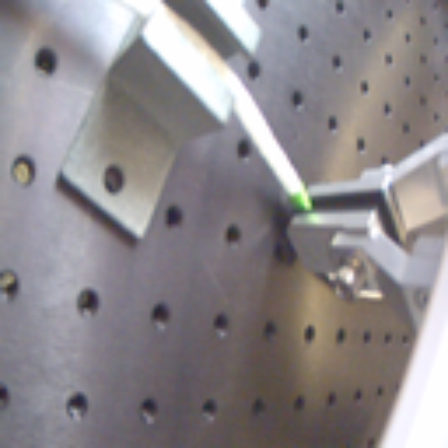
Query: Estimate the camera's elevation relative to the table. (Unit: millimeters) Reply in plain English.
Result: The camera is at 107 mm.
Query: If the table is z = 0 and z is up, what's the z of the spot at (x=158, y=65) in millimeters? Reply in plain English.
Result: Its height is 25 mm.
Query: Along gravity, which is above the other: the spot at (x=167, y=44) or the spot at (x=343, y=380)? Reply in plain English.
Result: It's the spot at (x=167, y=44).
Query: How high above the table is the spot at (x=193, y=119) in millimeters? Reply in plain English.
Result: It's 19 mm up.
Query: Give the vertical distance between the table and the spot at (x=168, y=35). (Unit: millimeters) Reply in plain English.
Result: It's 29 mm up.
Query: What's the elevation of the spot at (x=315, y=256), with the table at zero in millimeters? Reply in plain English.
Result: It's 21 mm up.
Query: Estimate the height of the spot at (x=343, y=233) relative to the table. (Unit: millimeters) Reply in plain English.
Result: Its height is 37 mm.
